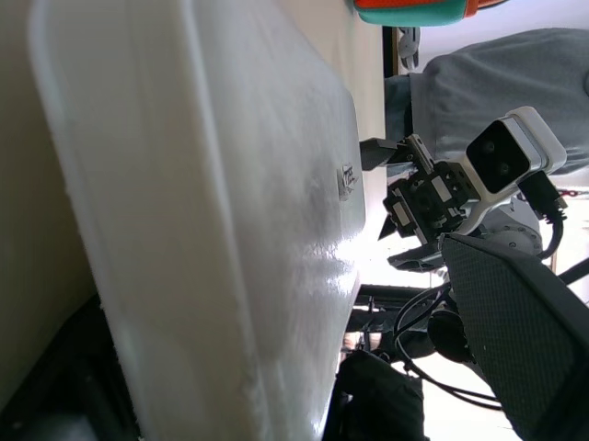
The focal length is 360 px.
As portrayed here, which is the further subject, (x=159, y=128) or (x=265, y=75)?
(x=265, y=75)

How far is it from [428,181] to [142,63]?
0.791 feet

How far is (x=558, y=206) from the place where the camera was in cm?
21.5

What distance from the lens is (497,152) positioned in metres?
0.227

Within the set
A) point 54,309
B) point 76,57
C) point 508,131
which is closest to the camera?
point 76,57

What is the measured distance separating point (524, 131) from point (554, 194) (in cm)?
4.2

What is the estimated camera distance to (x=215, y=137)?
1.85 inches

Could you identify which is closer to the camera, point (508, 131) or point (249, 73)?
point (249, 73)

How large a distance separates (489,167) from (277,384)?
222 millimetres

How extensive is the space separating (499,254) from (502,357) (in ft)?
0.070

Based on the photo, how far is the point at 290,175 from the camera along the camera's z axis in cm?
7.8

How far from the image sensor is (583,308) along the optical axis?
0.062 metres

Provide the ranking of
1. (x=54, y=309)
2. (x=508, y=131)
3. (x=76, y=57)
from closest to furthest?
(x=76, y=57), (x=54, y=309), (x=508, y=131)

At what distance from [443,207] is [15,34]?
242 millimetres

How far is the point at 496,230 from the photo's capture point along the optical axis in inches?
10.91

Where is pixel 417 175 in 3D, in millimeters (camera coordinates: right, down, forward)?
(89, -33, 262)

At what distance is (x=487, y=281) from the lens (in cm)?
7.8

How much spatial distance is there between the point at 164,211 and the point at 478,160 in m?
0.240

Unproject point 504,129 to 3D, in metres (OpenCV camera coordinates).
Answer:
(0.129, -0.057, 0.221)

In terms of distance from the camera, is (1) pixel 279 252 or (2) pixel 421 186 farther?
(2) pixel 421 186

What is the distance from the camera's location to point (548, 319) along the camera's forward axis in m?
0.060

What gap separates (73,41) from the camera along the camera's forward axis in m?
0.043

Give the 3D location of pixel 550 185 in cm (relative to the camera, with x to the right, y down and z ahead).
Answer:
(15.4, -2.2, 21.6)
